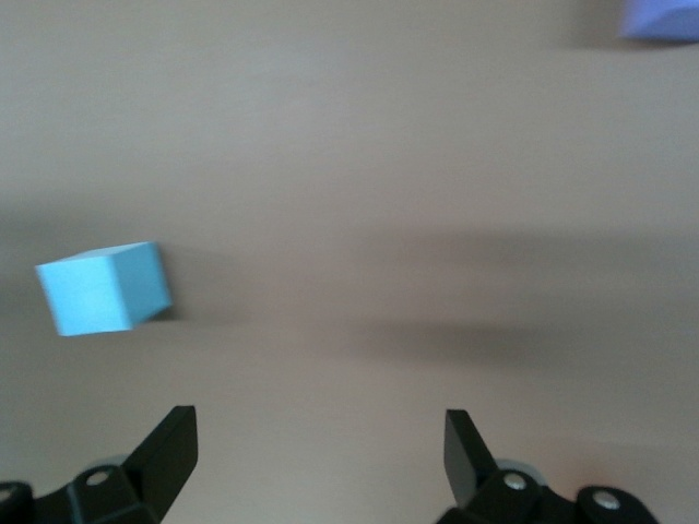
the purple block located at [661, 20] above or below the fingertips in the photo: above
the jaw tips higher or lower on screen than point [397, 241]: lower
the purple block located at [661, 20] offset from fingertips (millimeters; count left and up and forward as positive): (-203, 198, 118)
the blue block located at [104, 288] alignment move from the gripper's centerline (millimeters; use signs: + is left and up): (180, 21)
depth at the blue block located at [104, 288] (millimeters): 326
